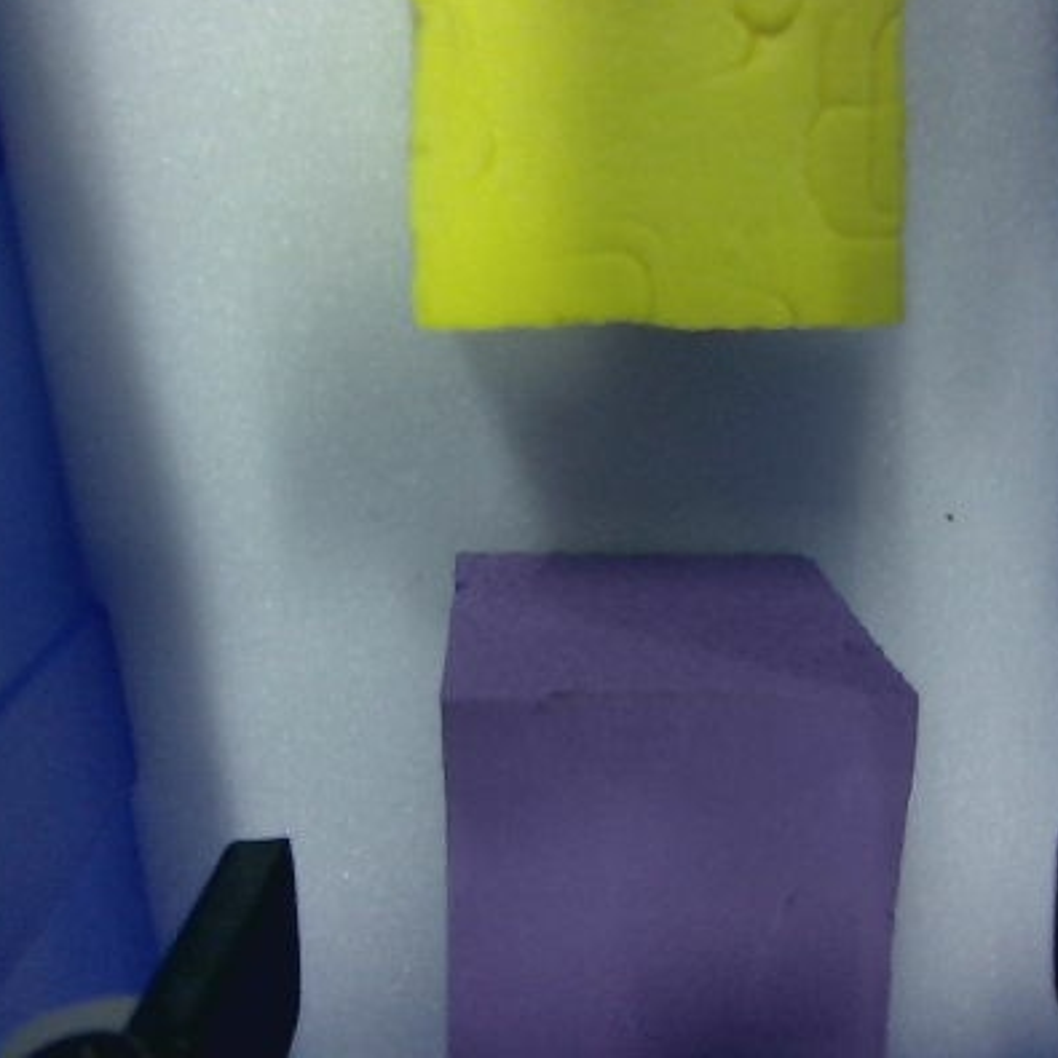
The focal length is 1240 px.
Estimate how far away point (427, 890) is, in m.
0.222
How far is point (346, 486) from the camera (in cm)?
21.0
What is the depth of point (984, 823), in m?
0.227
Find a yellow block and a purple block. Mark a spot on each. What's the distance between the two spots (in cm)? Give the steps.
Yellow block: pixel (649, 41), depth ≈ 14.2 cm
Purple block: pixel (676, 802), depth ≈ 15.7 cm
Gap across the image ≈ 9.2 cm
Depth gap = 15.7 - 14.2 = 1.5 cm
Straight-line distance = sqrt(gap across the image^2 + depth gap^2) = sqrt(9.2^2 + 1.5^2) = 9.3 cm
